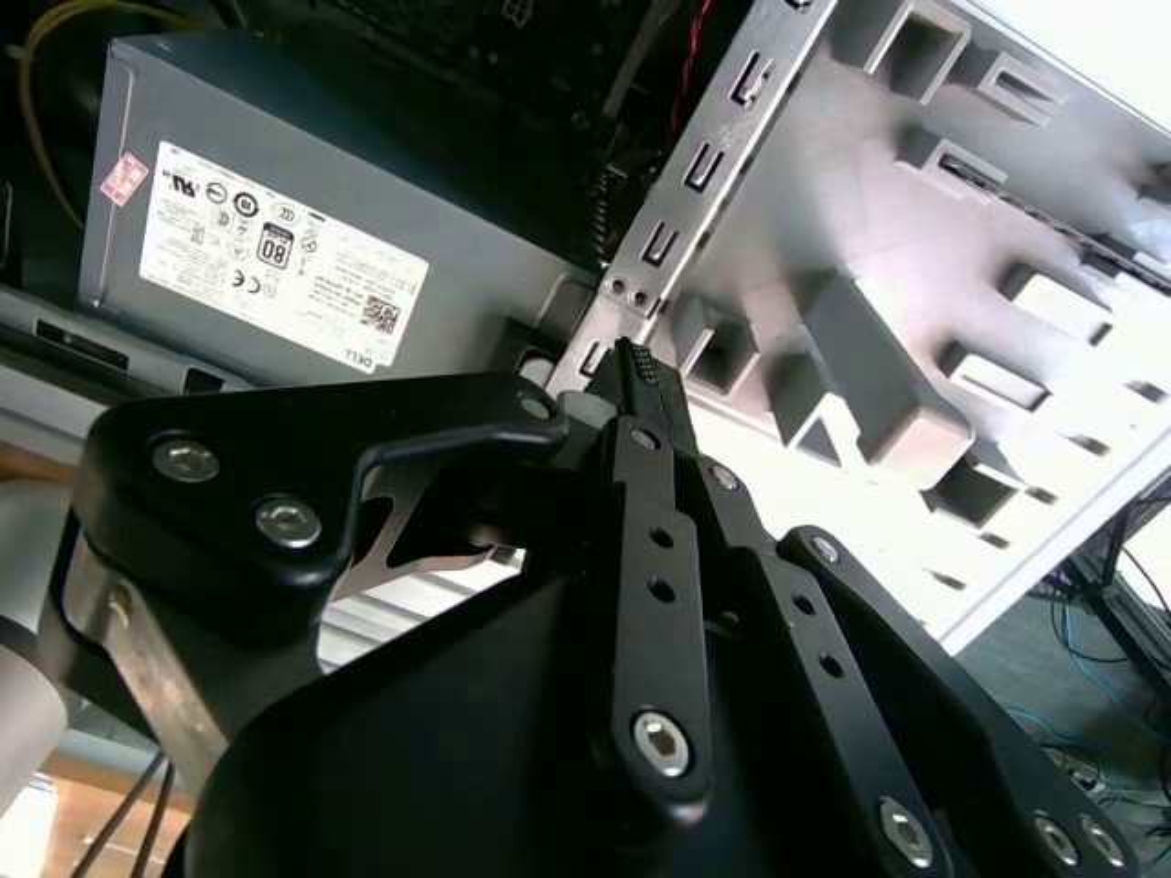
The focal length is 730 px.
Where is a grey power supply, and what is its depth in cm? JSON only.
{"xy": [313, 218], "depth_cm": 20.2}
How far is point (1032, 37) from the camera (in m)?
0.303
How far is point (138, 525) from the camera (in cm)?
7.1
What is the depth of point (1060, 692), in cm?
173.6
